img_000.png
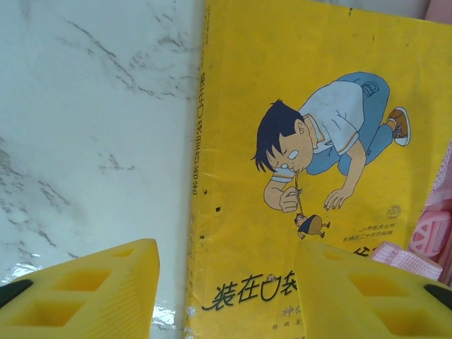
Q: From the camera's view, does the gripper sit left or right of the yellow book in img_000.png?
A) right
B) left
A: B
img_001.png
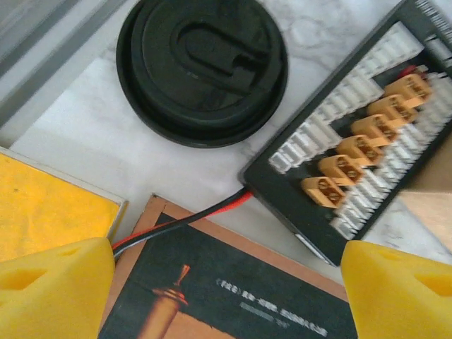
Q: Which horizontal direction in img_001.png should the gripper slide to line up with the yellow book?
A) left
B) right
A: A
